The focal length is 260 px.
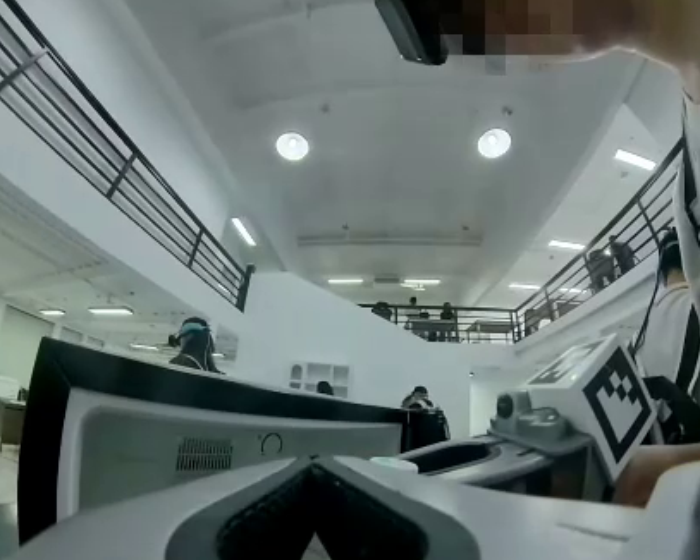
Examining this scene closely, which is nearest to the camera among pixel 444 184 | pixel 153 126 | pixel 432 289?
pixel 153 126

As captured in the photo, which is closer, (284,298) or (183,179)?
(183,179)

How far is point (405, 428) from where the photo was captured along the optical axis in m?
0.36

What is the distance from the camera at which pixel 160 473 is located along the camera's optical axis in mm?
231

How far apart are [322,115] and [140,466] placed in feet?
17.57

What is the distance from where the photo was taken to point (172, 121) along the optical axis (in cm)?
313.5

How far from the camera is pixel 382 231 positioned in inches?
272.59

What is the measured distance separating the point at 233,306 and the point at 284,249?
10.040ft

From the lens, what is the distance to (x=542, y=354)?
456.8cm

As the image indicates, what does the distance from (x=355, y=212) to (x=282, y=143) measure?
2.73 metres

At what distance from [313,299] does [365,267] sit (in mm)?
3728

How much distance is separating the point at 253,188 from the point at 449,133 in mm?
4012

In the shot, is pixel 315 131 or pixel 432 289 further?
pixel 432 289

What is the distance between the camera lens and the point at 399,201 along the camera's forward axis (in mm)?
6101

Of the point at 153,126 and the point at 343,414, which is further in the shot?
the point at 153,126

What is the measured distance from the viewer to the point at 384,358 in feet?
13.96

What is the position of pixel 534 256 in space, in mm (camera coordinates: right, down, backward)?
(5274, -822, -6940)

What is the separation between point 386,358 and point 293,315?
73.02 inches

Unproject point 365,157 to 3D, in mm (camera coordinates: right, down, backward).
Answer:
(346, -2485, -5190)

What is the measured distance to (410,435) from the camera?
1.171 feet

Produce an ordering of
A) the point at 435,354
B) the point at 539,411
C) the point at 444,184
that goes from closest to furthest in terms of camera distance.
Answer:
the point at 539,411 < the point at 435,354 < the point at 444,184

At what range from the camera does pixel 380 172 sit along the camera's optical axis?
547.3cm

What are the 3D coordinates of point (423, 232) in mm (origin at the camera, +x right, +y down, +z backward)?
(1919, -1250, -6836)
